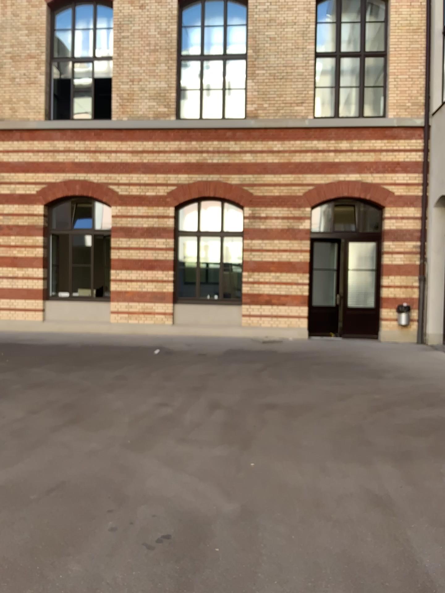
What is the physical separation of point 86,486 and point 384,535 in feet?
6.35

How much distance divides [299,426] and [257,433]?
453 millimetres

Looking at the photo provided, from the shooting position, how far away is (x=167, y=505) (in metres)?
3.10

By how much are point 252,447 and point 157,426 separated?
1047 millimetres

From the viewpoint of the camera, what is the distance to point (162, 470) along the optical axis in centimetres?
368

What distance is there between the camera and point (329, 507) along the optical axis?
3.08 m

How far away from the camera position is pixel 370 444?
4254 mm

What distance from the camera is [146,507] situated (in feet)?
10.1

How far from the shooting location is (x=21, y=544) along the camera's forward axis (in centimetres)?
261

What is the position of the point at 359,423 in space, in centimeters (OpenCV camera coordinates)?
(131, 125, 481)

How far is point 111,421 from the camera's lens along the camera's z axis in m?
4.90

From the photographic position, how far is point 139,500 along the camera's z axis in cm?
316

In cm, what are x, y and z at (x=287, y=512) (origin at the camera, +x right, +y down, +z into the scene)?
(39, 132, 302)

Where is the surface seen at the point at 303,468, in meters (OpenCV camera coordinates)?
(0.60, 1.30, 3.73)

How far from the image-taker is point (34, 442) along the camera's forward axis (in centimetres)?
434
